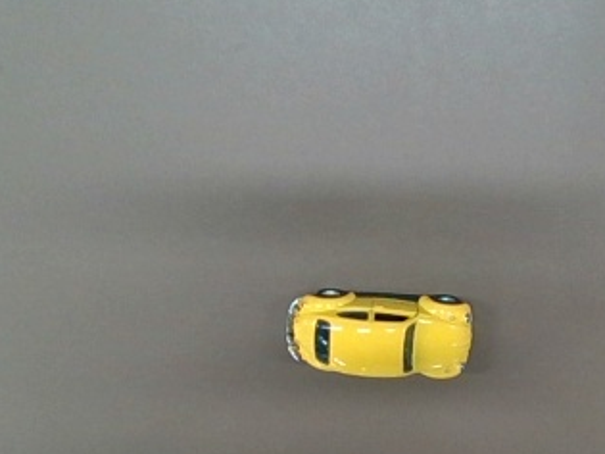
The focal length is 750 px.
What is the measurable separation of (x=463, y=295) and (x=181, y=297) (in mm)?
170

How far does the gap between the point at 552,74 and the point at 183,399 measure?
295 millimetres

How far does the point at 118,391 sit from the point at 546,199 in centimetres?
29.0

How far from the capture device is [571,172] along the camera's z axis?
41.2 centimetres

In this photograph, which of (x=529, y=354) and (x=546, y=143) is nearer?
(x=546, y=143)

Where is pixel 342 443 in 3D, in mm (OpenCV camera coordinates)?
(26, 139, 467)

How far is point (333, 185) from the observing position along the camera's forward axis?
43.3 cm

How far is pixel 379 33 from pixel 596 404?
25.7cm

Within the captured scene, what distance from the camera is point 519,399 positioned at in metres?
0.446

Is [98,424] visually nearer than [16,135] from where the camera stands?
No

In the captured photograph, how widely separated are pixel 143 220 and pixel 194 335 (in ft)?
0.250

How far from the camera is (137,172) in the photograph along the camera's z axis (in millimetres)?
447

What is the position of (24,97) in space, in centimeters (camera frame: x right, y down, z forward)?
(-15.5, -7.2, 44.6)

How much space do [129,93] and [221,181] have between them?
2.73 inches

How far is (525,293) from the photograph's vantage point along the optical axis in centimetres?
43.1

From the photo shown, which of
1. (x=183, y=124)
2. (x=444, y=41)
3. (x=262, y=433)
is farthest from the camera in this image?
(x=262, y=433)

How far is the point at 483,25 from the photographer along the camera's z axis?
0.403 metres

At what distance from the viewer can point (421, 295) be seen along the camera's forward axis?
0.439 metres

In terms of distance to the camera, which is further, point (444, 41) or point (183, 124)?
point (183, 124)

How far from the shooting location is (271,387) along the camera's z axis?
46.5cm

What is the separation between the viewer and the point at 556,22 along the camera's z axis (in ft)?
1.304

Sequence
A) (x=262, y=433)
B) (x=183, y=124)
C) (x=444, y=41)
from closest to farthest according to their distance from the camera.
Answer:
(x=444, y=41)
(x=183, y=124)
(x=262, y=433)

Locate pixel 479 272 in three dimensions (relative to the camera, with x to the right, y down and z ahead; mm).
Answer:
(104, 27, 432)
